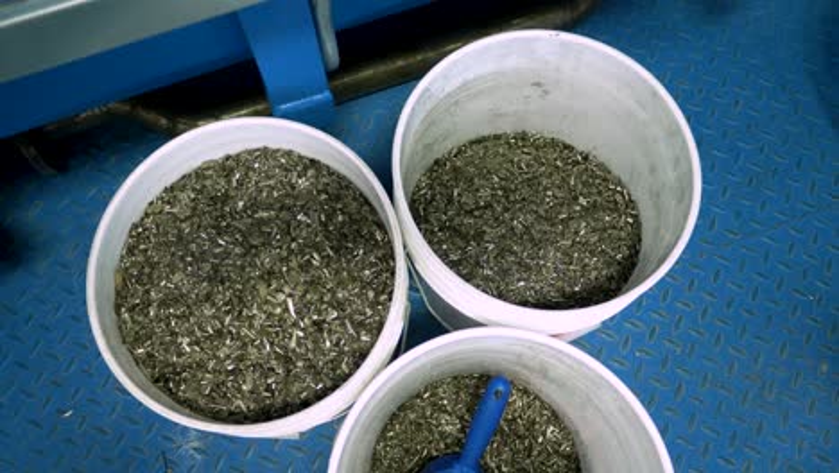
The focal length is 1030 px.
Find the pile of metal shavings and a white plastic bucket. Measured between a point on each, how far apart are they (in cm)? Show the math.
Pile of metal shavings: at (255, 285), depth ≈ 98.5 cm
White plastic bucket: at (167, 176), depth ≈ 100.5 cm
Difference in the image plane ≈ 13.8 cm
Depth difference = 100.5 − 98.5 = 2.0 cm
Straight-line distance = √(difference in the image plane² + depth difference²) = √(13.8² + 2.0²) = 13.9 cm
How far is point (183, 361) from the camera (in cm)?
96.6
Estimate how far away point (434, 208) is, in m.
1.071
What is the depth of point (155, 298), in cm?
98.4
